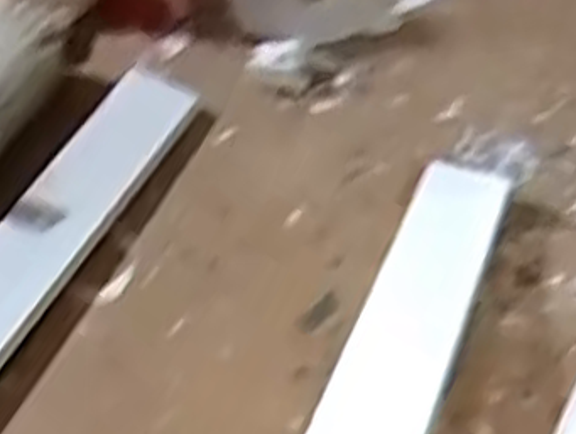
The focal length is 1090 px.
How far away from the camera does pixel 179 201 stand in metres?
0.680

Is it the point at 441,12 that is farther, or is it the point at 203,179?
the point at 441,12

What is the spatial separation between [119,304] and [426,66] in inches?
10.58

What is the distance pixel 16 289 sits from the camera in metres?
0.622

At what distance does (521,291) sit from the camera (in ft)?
2.147

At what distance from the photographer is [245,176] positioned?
69.4 cm

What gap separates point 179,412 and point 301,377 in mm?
71

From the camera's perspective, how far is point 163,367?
615 millimetres

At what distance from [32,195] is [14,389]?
0.116 m

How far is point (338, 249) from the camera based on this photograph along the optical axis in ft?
2.160

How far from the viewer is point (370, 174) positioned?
686 mm

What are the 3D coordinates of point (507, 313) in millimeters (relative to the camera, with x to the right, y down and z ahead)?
(128, 56, 644)

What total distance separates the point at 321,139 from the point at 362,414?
0.680 ft

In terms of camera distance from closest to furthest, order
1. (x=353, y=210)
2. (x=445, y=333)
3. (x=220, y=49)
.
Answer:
(x=445, y=333), (x=353, y=210), (x=220, y=49)

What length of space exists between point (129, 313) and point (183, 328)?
3.4cm

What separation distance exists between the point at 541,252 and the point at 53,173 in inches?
11.82

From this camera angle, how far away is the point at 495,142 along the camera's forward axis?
28.34 inches

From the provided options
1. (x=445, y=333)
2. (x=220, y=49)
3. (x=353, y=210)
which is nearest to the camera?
(x=445, y=333)

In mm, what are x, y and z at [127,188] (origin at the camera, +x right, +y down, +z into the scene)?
(-99, -18, 671)

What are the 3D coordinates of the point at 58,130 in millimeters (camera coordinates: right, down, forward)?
(-154, -58, 724)

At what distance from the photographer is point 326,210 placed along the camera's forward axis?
677mm

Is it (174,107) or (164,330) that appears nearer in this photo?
(164,330)

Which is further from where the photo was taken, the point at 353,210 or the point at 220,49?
the point at 220,49
